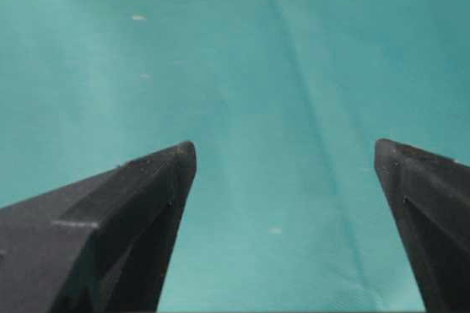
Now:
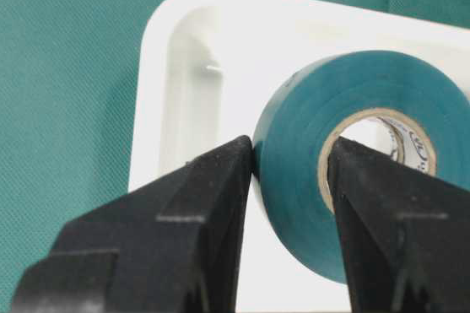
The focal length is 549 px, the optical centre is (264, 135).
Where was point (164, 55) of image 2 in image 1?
out of view
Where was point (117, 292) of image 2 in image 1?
on the gripper
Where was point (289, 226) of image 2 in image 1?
out of view
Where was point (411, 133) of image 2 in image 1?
out of view
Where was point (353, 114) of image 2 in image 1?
out of view
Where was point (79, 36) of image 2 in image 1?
out of view
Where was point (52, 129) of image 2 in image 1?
out of view
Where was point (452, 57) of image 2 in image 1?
out of view
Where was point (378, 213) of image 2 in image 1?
on the gripper
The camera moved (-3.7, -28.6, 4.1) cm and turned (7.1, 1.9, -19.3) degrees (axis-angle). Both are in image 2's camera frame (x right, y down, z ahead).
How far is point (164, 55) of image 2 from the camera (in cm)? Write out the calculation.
Match in image 1: out of view, so can't triangulate
Depth by eye ≈ 21.1 cm
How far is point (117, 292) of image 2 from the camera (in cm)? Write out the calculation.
Match in image 1: it moves with the camera, so can't triangulate
Depth by eye ≈ 7.8 cm
